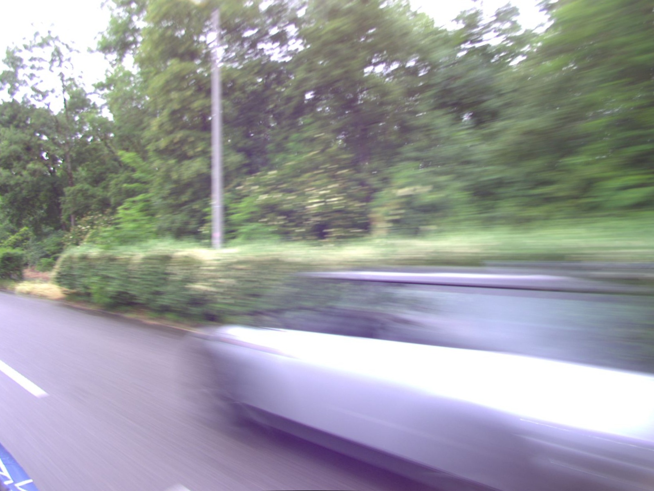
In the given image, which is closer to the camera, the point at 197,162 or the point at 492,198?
the point at 492,198

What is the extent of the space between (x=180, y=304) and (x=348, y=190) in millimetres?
8183

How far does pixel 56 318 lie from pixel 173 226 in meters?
8.75

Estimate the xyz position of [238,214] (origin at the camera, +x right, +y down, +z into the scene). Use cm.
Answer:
(-379, -129, 1742)

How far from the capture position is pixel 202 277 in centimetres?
754

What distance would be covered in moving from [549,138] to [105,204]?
2988cm

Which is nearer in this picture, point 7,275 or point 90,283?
point 90,283

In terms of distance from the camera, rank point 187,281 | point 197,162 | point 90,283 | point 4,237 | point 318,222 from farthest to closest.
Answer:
point 4,237 → point 197,162 → point 318,222 → point 90,283 → point 187,281

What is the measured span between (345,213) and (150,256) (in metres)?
7.47

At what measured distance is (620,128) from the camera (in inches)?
382

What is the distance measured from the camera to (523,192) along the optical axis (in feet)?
34.7

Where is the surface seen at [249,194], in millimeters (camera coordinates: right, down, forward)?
(-3380, -2180, 17620)

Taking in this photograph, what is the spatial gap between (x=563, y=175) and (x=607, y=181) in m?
0.90

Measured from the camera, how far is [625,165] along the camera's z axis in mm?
9227

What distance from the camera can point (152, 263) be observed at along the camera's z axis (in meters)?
8.86

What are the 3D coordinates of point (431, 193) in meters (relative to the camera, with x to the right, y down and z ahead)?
(2.59, -1.26, 10.23)

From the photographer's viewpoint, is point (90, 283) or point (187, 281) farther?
point (90, 283)

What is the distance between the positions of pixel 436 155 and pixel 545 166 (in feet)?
12.6

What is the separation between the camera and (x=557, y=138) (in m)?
11.0

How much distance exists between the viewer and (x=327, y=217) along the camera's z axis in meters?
14.3

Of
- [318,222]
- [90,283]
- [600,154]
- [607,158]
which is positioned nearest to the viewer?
[600,154]

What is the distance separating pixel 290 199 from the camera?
14857mm

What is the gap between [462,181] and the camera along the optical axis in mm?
11051
